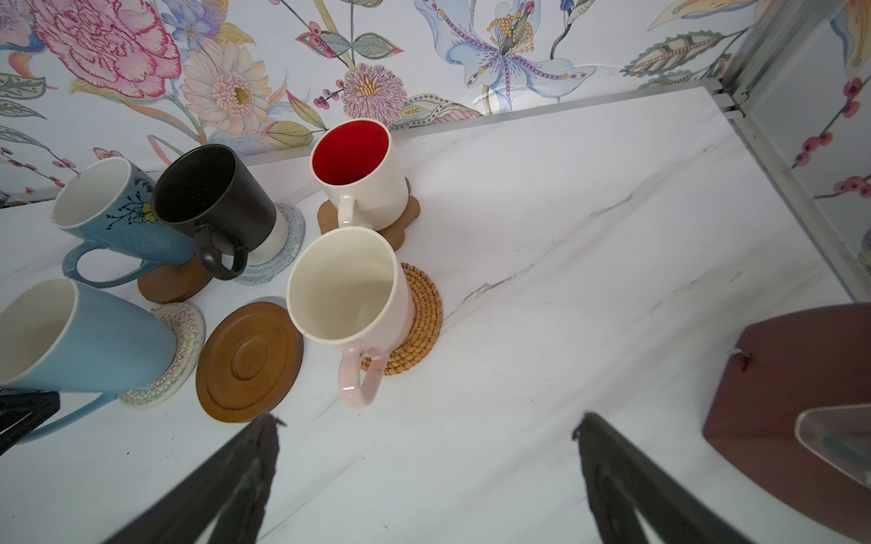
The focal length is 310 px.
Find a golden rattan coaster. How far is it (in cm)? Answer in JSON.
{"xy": [406, 356], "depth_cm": 28.2}
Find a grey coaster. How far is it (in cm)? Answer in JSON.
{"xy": [258, 273], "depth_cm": 35.4}
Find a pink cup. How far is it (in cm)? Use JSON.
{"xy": [343, 282], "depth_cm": 26.5}
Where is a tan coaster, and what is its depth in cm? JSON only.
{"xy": [325, 218], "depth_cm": 37.1}
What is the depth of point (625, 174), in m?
0.333
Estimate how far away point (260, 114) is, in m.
0.438
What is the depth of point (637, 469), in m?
0.074
